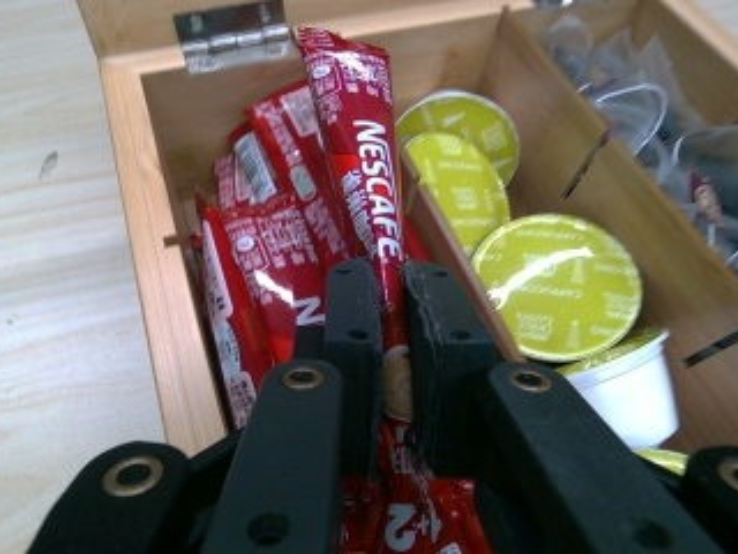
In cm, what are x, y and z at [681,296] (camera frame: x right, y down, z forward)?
(9.4, 0.6, 15.4)

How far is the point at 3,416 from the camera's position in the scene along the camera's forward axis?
0.171m

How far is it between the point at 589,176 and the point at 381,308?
0.371ft

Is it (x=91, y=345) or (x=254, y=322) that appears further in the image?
(x=91, y=345)

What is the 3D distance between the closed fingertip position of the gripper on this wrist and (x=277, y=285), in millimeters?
31

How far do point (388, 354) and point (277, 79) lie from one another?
126mm

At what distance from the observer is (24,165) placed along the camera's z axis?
0.747ft

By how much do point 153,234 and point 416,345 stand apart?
0.257 feet

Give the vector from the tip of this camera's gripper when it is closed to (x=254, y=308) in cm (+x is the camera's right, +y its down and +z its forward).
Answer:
(-3.2, 0.0, 0.6)

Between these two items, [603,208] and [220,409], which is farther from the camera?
[603,208]

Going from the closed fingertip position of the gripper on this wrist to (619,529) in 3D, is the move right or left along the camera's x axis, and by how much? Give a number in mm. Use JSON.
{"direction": "right", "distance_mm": 20}

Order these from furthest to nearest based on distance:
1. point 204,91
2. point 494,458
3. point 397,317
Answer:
point 204,91, point 397,317, point 494,458

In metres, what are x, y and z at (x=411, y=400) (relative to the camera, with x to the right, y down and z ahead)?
(0.008, 0.022, 0.091)

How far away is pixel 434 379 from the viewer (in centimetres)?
8.0

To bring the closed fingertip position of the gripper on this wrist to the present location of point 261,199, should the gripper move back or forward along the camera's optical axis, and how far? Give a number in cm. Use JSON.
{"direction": "forward", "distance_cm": 5.5}

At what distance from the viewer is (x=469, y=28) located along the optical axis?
0.642 ft

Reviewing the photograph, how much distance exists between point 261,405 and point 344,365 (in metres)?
0.016

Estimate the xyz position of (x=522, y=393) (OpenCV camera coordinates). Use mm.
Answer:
(21, 16, 71)

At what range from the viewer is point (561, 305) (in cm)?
16.3

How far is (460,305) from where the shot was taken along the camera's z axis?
8.9cm

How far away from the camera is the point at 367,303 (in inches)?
3.49

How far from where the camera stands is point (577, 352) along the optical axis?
15.6 cm

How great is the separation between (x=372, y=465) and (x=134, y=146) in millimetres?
114

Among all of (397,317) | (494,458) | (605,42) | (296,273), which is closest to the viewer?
(494,458)

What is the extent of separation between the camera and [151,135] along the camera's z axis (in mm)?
145

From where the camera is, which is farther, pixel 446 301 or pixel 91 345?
pixel 91 345
